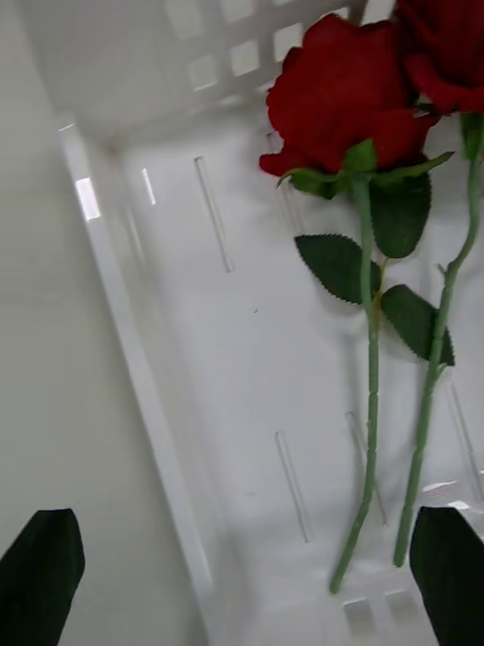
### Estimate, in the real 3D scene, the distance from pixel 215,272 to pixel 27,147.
15.5 centimeters.

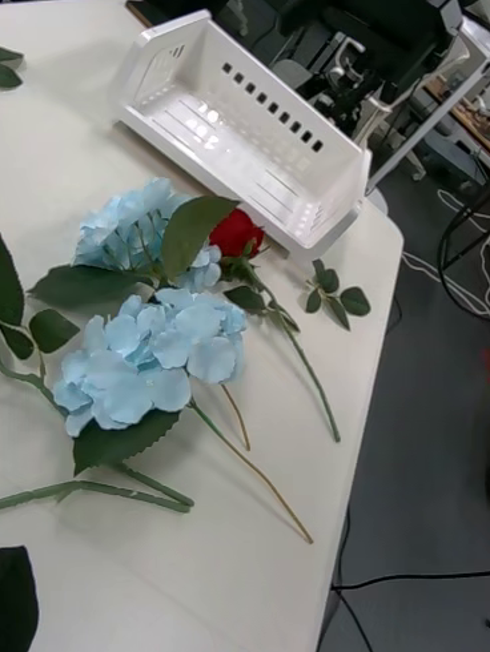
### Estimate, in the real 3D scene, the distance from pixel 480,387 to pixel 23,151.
243.5 centimeters.

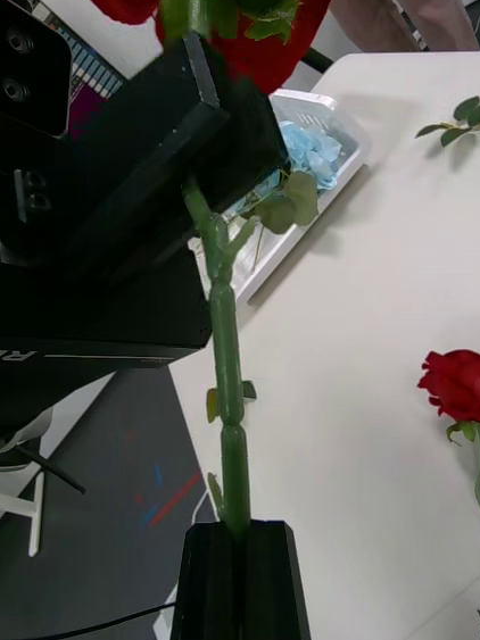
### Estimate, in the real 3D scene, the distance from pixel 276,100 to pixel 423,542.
75.3 centimeters.

